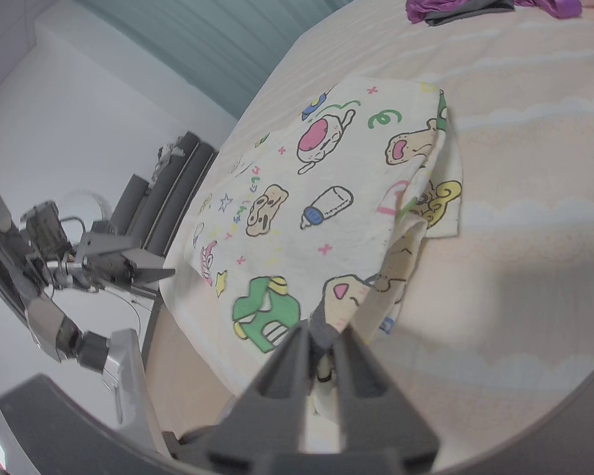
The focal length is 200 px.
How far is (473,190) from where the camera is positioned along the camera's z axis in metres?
0.087

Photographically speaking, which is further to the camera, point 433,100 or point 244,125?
point 244,125

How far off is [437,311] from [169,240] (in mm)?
1937

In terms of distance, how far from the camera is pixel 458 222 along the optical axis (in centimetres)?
8.8

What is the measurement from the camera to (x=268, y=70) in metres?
1.425

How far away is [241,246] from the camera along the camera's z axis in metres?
0.151

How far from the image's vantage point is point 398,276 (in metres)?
0.093

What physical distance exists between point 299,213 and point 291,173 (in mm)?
40

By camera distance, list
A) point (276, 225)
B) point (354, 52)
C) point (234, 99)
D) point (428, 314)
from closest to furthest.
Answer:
point (428, 314), point (276, 225), point (354, 52), point (234, 99)

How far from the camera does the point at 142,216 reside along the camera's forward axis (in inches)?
58.19

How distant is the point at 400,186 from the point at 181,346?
1.801 m

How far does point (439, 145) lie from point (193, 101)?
90.53 inches

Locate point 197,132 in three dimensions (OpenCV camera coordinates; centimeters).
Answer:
(-99.2, -100.2, 172.3)

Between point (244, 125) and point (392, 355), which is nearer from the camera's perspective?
point (392, 355)

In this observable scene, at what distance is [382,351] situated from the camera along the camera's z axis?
0.092 meters

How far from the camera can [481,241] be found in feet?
0.251

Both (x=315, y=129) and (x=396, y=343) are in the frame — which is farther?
(x=315, y=129)

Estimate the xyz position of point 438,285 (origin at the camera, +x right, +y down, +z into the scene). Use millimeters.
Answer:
(69, 25, 85)

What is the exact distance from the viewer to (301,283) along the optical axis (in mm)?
111

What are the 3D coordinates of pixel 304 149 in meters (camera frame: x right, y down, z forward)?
(0.005, -0.065, 0.142)

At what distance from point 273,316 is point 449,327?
9.5 centimetres

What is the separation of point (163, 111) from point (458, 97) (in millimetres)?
2183

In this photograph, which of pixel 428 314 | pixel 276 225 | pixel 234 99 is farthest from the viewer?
pixel 234 99
